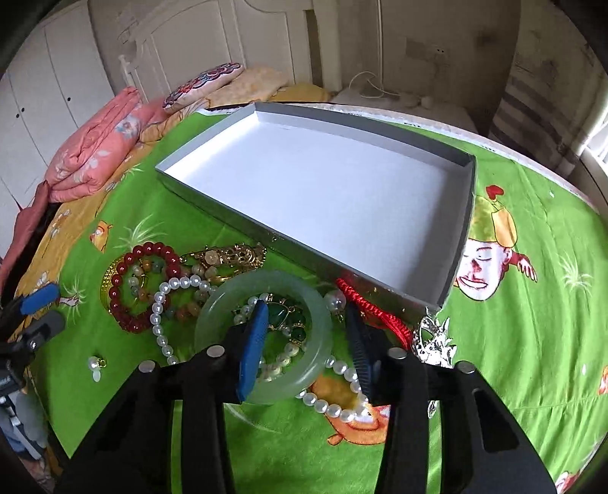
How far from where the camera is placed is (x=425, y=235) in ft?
0.521

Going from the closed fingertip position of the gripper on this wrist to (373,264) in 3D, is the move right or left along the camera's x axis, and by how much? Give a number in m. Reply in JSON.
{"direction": "right", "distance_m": 0.044}

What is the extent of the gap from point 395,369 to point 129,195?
34.4 cm

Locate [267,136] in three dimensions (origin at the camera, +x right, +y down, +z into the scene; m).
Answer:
(-0.047, -0.141, 0.261)

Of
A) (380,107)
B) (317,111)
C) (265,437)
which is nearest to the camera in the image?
(265,437)

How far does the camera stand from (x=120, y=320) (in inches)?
5.26

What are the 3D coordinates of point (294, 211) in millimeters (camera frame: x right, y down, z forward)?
(-9, -31, 185)

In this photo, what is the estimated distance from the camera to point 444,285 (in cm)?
11.8

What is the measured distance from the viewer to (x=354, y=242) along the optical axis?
0.163m

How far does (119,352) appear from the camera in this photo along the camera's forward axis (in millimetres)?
130

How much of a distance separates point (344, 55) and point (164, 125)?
771 mm

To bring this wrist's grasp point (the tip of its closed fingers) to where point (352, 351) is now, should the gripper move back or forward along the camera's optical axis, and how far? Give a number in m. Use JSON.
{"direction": "back", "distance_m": 0.036}

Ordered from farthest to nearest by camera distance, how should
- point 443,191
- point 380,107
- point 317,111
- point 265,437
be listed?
1. point 380,107
2. point 317,111
3. point 443,191
4. point 265,437

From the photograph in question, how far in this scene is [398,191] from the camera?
0.614ft

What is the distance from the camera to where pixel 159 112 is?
0.836 meters

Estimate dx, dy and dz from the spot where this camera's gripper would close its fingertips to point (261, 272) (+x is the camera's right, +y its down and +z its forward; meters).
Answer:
(-0.028, -0.024, 0.008)

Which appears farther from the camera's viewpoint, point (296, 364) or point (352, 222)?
point (352, 222)

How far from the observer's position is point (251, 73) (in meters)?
0.740

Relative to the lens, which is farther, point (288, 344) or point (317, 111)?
point (317, 111)

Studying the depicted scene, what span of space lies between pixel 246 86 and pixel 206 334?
2.945 feet

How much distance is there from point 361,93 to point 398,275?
840 mm

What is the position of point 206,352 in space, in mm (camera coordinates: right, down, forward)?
(-37, 38, 75)

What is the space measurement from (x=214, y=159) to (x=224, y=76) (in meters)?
0.736

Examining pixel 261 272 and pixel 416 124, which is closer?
pixel 261 272

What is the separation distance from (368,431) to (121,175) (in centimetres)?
100.8

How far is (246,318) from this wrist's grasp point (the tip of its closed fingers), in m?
0.038

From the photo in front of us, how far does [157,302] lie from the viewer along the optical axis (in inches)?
4.94
